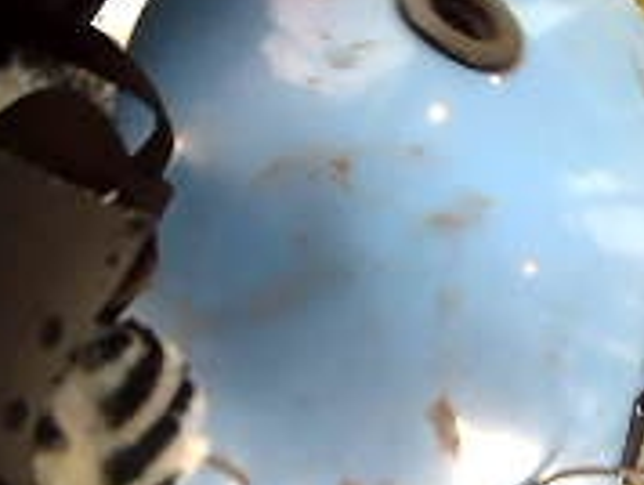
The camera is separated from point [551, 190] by 10.9 centimeters.
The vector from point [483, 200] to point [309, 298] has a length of 8.4 centimeters.
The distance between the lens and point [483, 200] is 10.6 centimeters.
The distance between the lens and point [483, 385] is 10.6 centimeters.
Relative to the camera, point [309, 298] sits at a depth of 10.0 centimeters.
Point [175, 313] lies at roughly 9.3 centimeters from the camera.
